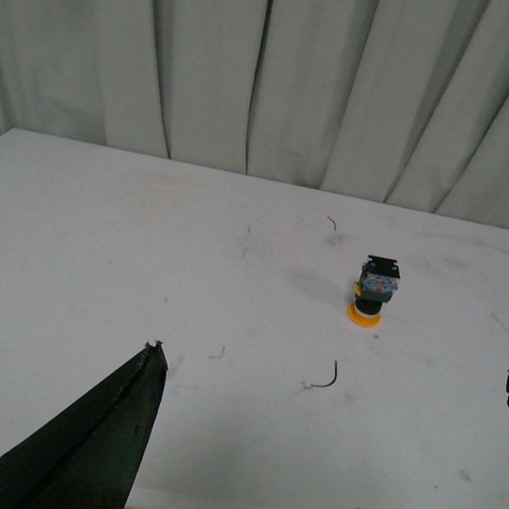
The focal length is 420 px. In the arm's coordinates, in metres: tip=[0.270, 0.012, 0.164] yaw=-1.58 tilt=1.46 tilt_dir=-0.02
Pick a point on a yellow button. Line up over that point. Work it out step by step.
Yellow button: at (372, 292)
Going straight down, the gripper lands: below the image
Gap right in the image: about 0.112 m
Gap up in the image: about 0.266 m
Image right, in the arm's axes = (cos(yaw), sin(yaw)) = (cos(-1.58), sin(-1.58)) = (-0.009, -1.000)
Image up, in the arm's axes = (-sin(yaw), cos(yaw)) = (1.000, -0.009)
Move = gap right * image right + gap up * image up = 0.112 * (-0.009, -1.000) + 0.266 * (1.000, -0.009) = (0.265, -0.114) m
Target = tip + move = (0.270, 0.012) + (0.265, -0.114) = (0.535, -0.102) m
Distance to move = sqrt(0.265^2 + (-0.114)^2) = 0.288 m
Lined up before moving (within 0.02 m)? 0.288 >= 0.02, so no
